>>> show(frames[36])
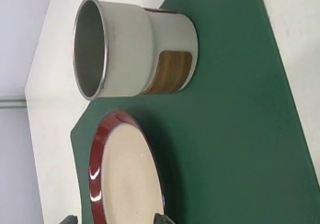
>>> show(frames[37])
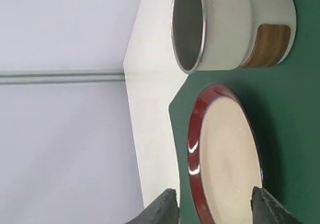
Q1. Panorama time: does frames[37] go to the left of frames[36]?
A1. yes

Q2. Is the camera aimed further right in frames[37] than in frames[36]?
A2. no

